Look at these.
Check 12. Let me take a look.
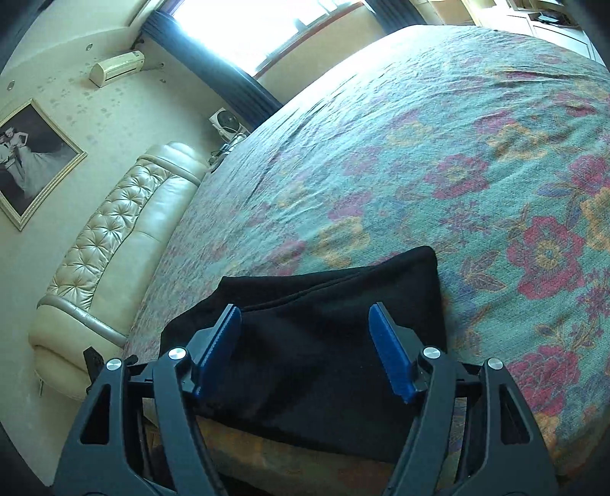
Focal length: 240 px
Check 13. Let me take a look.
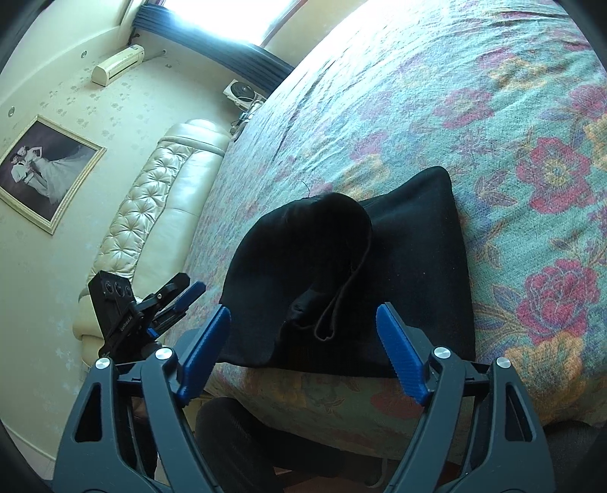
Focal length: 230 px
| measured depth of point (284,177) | 548 mm |
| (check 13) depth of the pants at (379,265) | 202 mm |
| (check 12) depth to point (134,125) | 1707 mm |
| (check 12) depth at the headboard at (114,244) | 1092 mm |
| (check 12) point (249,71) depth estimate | 2541 mm |
